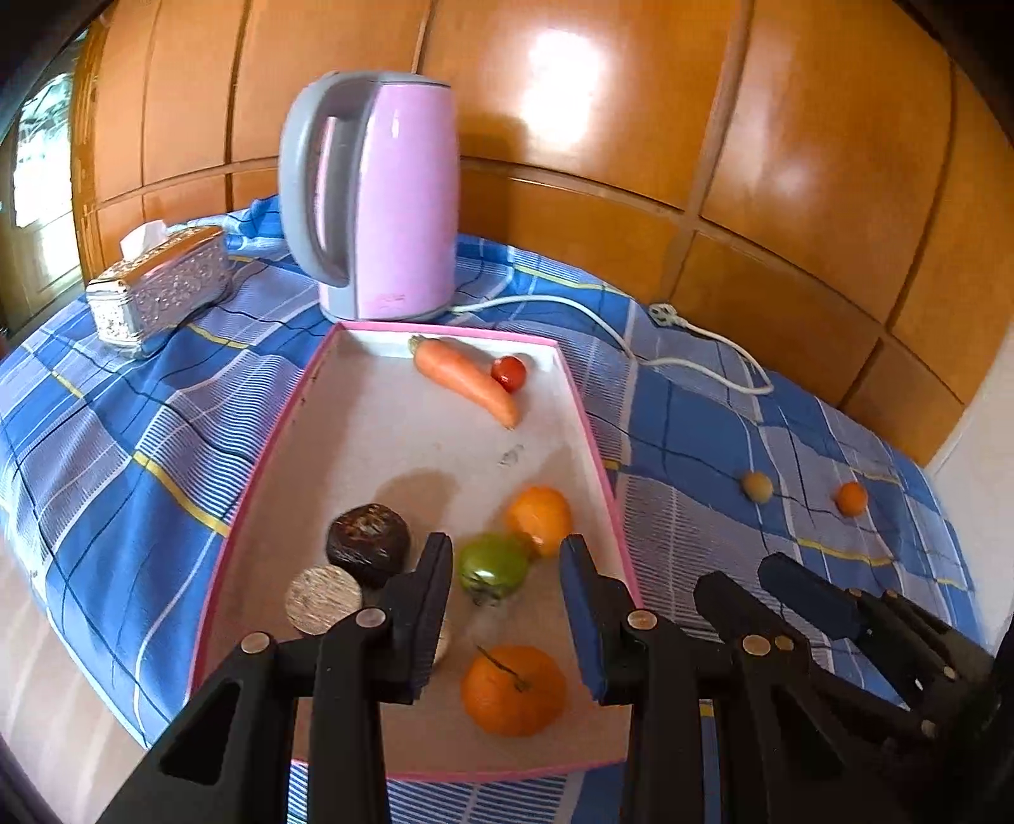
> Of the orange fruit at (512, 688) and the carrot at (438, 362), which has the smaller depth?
orange fruit
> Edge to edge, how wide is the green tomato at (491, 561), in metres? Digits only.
0.033
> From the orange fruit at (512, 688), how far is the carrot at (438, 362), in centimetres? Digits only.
22.3
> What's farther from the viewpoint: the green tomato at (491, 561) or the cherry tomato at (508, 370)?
cherry tomato
